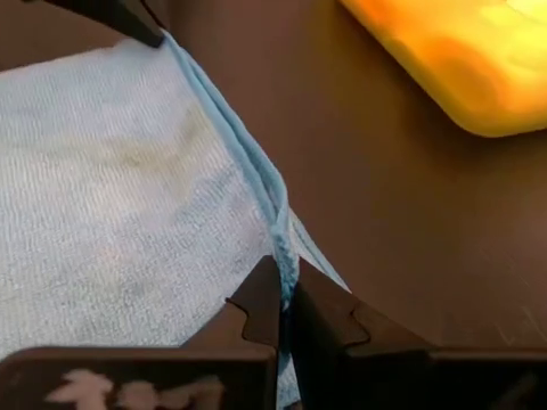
**Question:** Work out which of the surface at (52,113) and the surface at (333,90) is closer to the camera. Tell me briefly.
**Answer:** That would be the surface at (52,113).

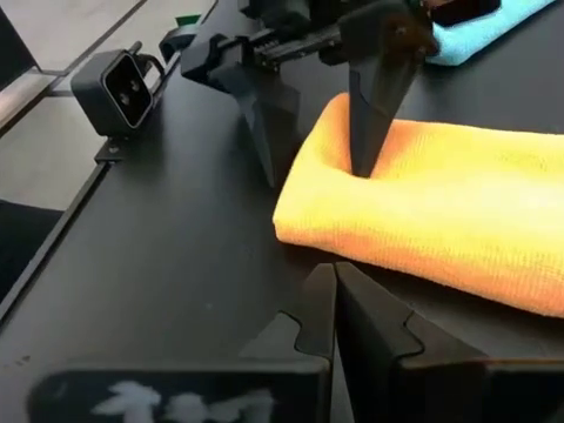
**Question:** Work out which of the surface at (322,52) and the surface at (109,351) is closer to the camera. Tell me briefly.
**Answer:** That would be the surface at (109,351).

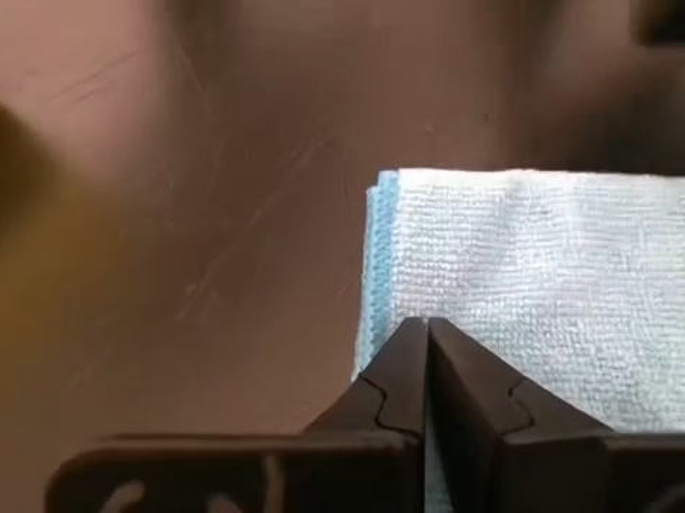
**Question:** Work out which of the surface at (433,166) and the surface at (680,401) is closer to the camera. Tell me briefly.
**Answer:** That would be the surface at (680,401).

